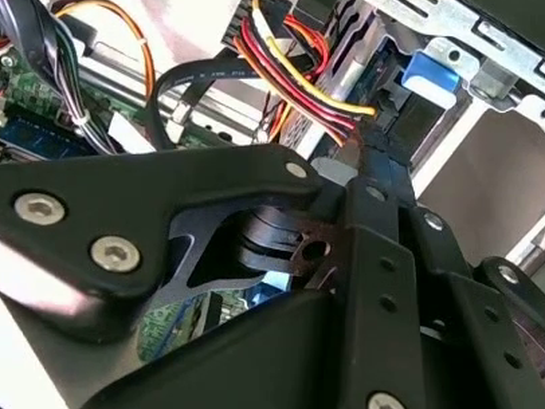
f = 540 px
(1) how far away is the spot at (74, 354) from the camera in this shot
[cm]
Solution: About 7.1 cm.
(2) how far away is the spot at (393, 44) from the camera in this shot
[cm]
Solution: About 16.4 cm.
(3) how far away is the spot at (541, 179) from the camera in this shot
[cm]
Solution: About 20.5 cm.
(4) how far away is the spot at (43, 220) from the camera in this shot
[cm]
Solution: About 7.5 cm.
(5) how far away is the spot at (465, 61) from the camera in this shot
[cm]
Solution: About 15.0 cm.
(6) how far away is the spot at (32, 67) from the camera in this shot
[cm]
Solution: About 22.8 cm.
